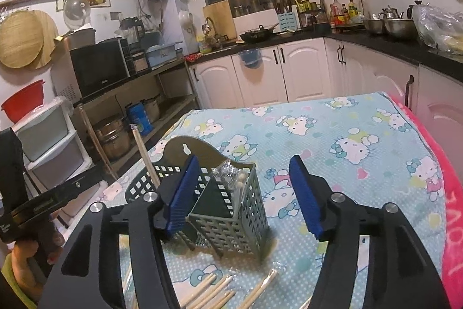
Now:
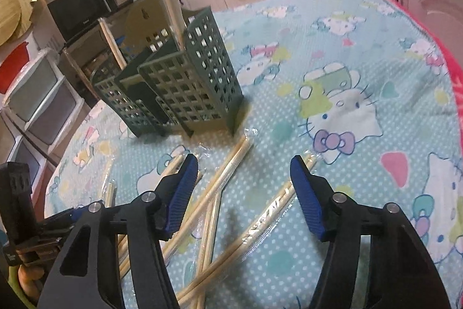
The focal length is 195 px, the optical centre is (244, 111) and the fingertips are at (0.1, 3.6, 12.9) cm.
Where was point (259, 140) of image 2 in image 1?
[284, 271]
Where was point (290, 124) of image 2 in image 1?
[309, 258]
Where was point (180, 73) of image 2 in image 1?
[228, 228]
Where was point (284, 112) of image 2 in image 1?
[305, 249]
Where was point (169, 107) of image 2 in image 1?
[207, 239]
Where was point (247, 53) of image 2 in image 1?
[271, 179]
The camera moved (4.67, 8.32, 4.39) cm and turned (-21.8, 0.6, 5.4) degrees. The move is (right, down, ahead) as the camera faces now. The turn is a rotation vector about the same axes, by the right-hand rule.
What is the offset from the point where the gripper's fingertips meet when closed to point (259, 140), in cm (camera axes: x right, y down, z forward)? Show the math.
In image 1: (284, 271)
Lens distortion: too large to triangulate
Depth by eye: about 19.4 cm
Right of the camera = (x - centre x) * depth / focal length = (259 - 244) * 19.4 / 195 = 1.5 cm
Down from the camera = (y - centre y) * depth / focal length = (140 - 111) * 19.4 / 195 = 2.9 cm
From the fingertips = (right, down, depth) - fingertips = (1.5, 2.9, 19.4) - (0.1, 3.6, 12.9) = (1.4, -0.7, 6.5) cm
Would the fingertips close on that exact spot? no
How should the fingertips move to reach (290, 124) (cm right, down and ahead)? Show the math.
In image 1: (309, 258)
Lens distortion: too large to triangulate
Depth by eye: about 19.5 cm
Right of the camera = (x - centre x) * depth / focal length = (290 - 244) * 19.5 / 195 = 4.6 cm
Down from the camera = (y - centre y) * depth / focal length = (124 - 111) * 19.5 / 195 = 1.3 cm
From the fingertips = (right, down, depth) - fingertips = (4.6, 1.3, 19.5) - (0.1, 3.6, 12.9) = (4.5, -2.3, 6.6) cm
Would the fingertips close on that exact spot? no
